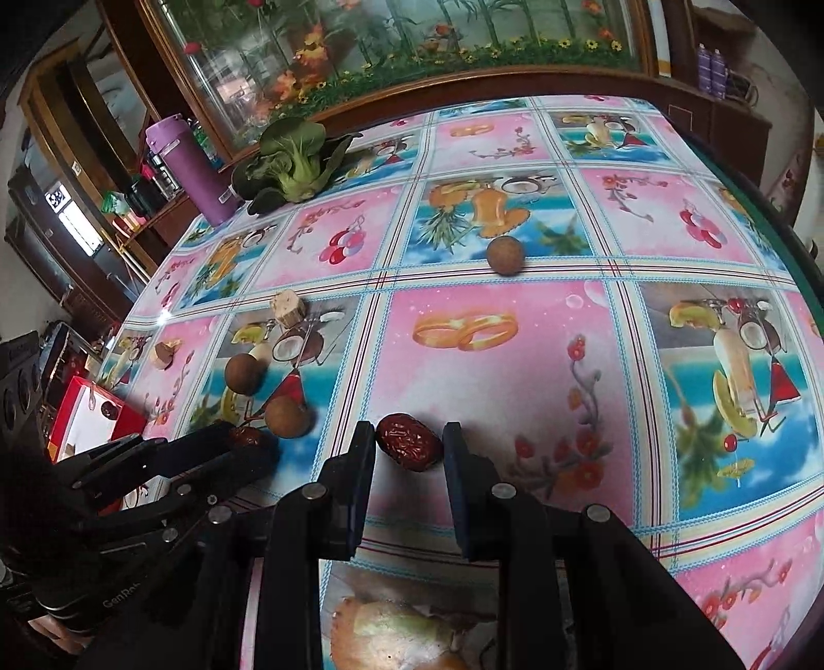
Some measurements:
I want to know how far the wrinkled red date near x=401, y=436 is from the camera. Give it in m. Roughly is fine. 0.12 metres
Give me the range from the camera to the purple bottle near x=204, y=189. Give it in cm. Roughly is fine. 38 centimetres
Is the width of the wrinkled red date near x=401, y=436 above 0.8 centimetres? yes
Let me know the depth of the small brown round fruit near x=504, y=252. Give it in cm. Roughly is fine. 16 centimetres
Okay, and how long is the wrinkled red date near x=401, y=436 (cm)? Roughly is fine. 3 centimetres
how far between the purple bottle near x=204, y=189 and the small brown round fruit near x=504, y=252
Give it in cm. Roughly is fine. 47 centimetres
